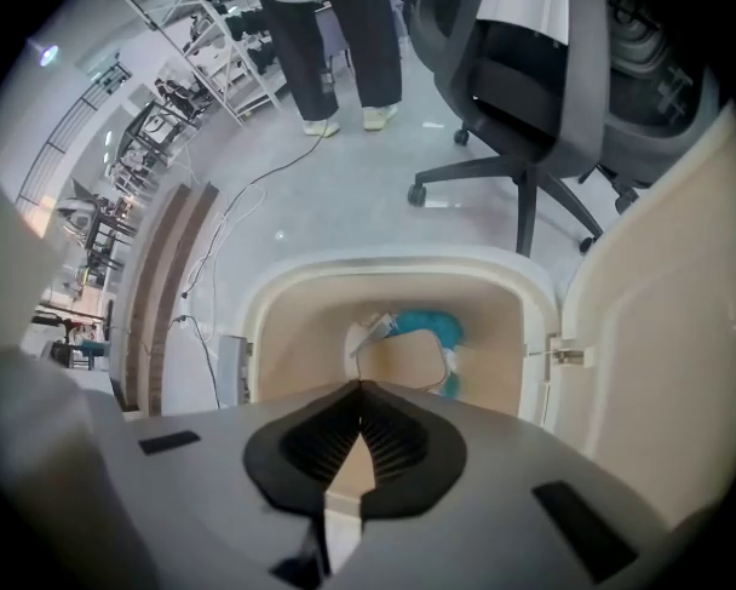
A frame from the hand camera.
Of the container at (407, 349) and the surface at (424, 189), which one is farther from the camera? the surface at (424, 189)
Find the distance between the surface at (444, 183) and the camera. 54.7 cm
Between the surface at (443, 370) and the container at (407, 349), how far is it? 7.2 cm
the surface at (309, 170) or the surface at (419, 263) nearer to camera the surface at (419, 263)
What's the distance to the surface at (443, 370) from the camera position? 28.8 cm
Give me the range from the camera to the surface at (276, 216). 71.0 cm
